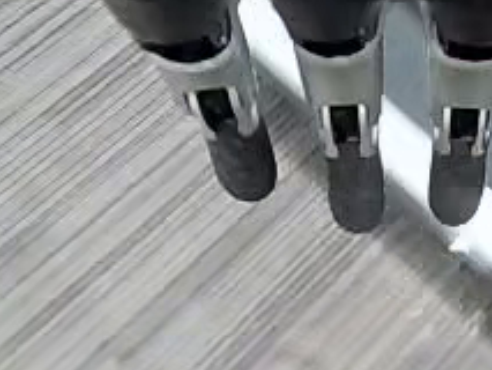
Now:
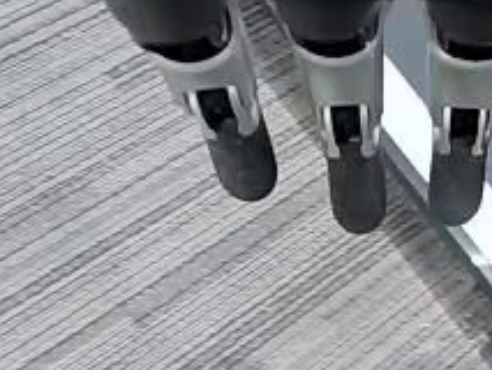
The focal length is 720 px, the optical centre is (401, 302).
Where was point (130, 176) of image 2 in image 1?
[88, 214]
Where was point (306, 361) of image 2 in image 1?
out of view
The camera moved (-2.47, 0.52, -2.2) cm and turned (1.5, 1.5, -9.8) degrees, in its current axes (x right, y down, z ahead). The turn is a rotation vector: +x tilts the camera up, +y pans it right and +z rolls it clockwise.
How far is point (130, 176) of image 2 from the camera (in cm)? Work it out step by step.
Match in image 1: (88, 214)
Lens distortion: small
With the camera's turn undone = (88, 214) rotated by (-1.5, -1.5, 9.8) degrees = (85, 178)
Disparity in x = 85 - 130 = -45 px
Pixels from centre = 85 - 401 = -316 px
Depth = (focal length * move right - pixels from centre * move ahead) / disparity = (720 * (-2.47) - (-316) * (-2.2)) / (-45) = (-1778.4 - 695.2) / (-45) = -2473.6 / (-45) = 55.0 cm
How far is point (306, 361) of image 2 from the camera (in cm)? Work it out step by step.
Match in image 1: out of view, so can't triangulate
Depth: about 56.5 cm
